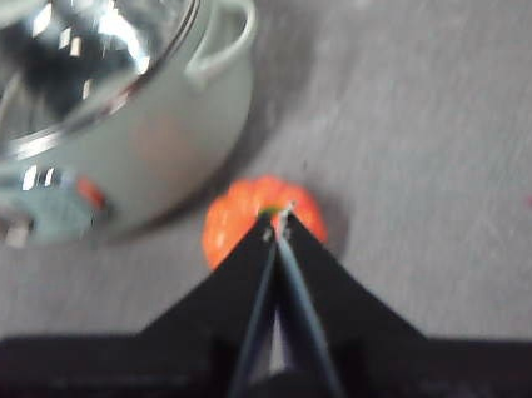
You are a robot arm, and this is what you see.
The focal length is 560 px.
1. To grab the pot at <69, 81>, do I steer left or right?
left
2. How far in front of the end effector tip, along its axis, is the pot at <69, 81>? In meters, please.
0.367
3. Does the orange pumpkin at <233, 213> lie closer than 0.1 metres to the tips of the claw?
Nope.
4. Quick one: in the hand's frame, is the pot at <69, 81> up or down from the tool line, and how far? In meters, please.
down by 0.080
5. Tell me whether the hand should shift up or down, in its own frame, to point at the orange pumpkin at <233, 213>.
down
